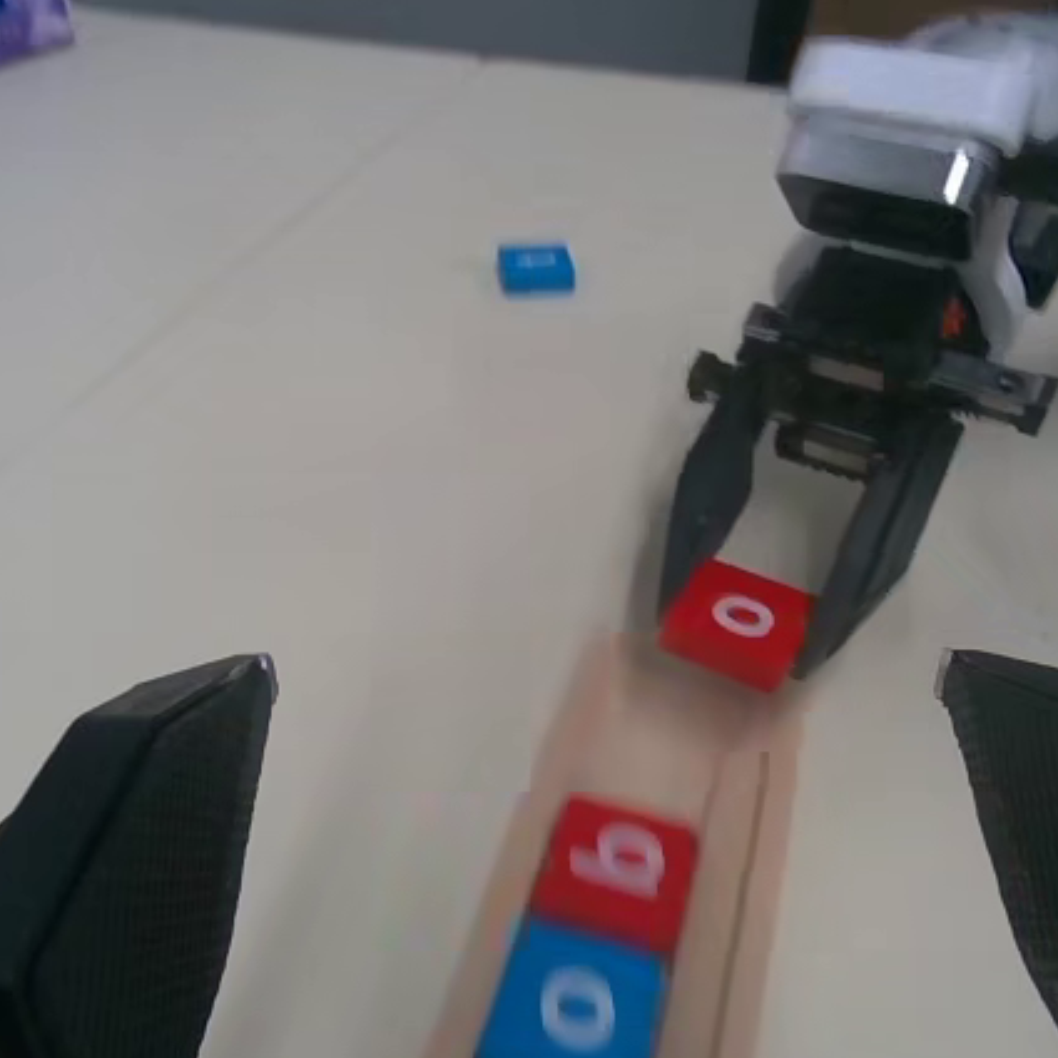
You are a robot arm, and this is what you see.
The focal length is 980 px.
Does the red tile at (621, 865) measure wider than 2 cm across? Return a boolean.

true

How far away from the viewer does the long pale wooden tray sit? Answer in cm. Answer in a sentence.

The estimated depth of the long pale wooden tray from the camera is 25.3 cm.

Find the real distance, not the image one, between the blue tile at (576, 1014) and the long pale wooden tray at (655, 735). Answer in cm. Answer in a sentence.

The blue tile at (576, 1014) and the long pale wooden tray at (655, 735) are 7.9 cm apart.

